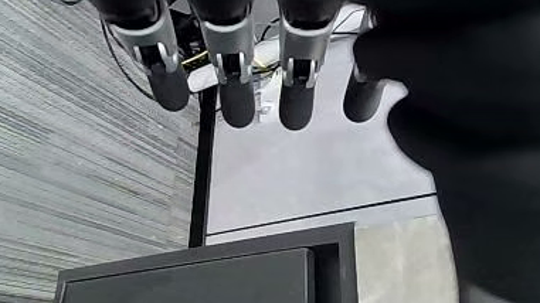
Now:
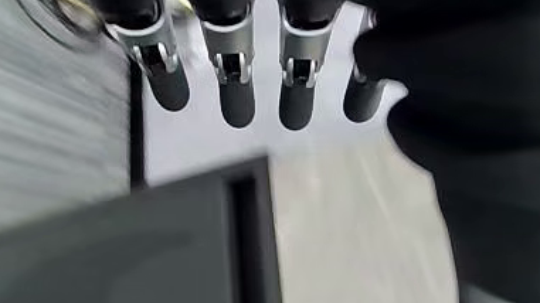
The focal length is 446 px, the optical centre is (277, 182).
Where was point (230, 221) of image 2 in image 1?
[310, 288]
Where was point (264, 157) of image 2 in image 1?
[350, 232]
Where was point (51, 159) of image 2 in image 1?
[125, 197]
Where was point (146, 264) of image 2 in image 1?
out of view
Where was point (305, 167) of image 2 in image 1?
[389, 245]
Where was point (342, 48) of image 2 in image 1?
hidden
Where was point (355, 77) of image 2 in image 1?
on the gripper
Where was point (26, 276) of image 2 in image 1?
out of view
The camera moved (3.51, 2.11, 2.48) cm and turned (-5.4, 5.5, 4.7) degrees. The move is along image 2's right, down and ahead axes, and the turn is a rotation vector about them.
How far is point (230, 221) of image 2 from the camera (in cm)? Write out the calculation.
In image 1: (310, 288)
Lens distortion: small
With the camera's turn undone = (310, 288) rotated by (5.4, -5.5, -4.7) degrees = (274, 243)
Shift in x = 274 - 230 = 44 px
Pixels from centre = 274 - 277 = -3 px
Depth = (focal length * move right - pixels from centre * move ahead) / shift = (446 * 3.51 - (-3) * 2.48) / 44 = (1565.46 - (-7.44)) / 44 = 1572.9 / 44 = 35.7 cm
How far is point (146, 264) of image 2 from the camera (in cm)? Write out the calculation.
In image 1: out of view, so can't triangulate
Depth by eye: about 38.5 cm
